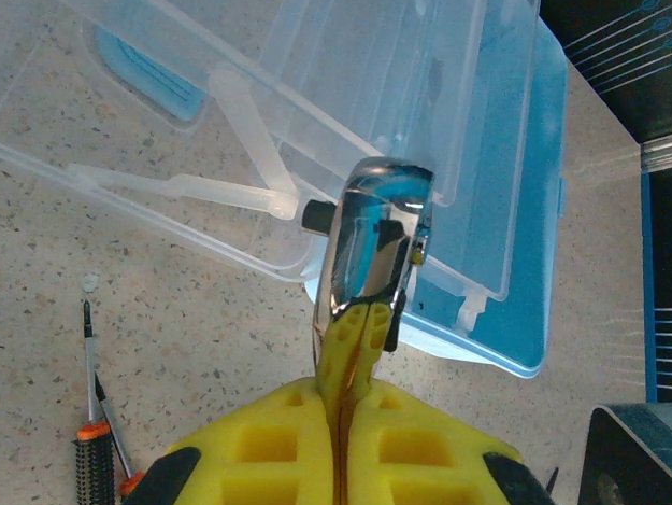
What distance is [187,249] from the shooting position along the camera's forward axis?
207 millimetres

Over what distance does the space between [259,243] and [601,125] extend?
0.547 metres

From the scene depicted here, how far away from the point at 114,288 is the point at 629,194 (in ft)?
2.201

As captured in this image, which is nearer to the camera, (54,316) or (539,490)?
(539,490)

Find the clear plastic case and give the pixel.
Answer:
(420, 102)

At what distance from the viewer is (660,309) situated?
0.613 meters

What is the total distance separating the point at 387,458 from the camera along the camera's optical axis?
2.86 inches

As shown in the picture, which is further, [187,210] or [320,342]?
[187,210]

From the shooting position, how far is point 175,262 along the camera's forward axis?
0.663 ft

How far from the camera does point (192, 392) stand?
0.199 m

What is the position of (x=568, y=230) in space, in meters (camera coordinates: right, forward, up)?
(0.257, 0.461, 0.024)

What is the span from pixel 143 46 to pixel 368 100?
219 millimetres

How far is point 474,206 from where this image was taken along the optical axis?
223 mm

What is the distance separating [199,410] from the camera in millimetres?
200

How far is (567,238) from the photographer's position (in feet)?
1.498

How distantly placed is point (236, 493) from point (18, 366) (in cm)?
15.1

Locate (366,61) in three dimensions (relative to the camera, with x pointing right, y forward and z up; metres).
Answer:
(0.021, 0.295, 0.135)

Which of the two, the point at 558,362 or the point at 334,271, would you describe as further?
the point at 558,362
